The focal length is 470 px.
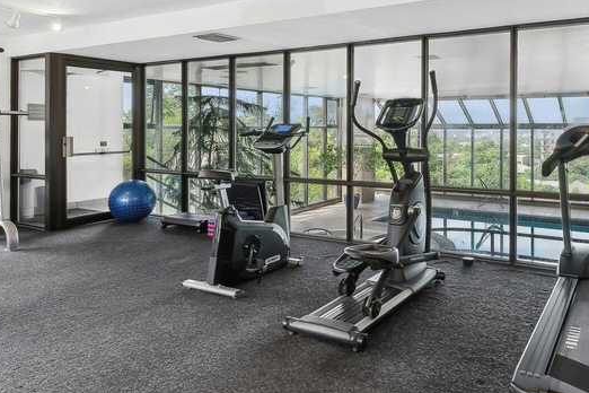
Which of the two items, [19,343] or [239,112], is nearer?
[19,343]

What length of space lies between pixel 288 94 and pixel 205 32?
4.74 feet

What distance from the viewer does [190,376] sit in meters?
2.87

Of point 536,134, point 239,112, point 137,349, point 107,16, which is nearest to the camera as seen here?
point 137,349

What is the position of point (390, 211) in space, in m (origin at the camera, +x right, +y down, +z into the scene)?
(0.82, 0.11, 3.83)

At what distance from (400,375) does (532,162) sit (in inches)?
107

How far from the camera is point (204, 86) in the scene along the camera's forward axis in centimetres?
690

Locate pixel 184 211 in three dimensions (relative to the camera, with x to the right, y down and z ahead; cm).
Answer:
(-151, 15, 731)

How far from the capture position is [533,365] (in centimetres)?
215

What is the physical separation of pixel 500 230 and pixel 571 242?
50.7 inches

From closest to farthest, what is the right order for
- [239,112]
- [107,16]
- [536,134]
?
[536,134] → [107,16] → [239,112]

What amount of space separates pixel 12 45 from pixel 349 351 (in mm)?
6678

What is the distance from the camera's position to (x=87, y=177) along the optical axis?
24.0 ft

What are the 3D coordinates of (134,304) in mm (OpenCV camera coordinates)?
(-1151, 771, 4021)

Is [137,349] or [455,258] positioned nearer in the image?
[137,349]

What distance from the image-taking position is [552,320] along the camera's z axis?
2.53 metres

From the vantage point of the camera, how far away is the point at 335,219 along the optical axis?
5.99 metres

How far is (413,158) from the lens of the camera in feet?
12.4

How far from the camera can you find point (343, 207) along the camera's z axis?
588 centimetres

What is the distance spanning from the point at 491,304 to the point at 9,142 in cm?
684

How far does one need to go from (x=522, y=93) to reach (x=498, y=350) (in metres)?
2.58

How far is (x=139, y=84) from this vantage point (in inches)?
294
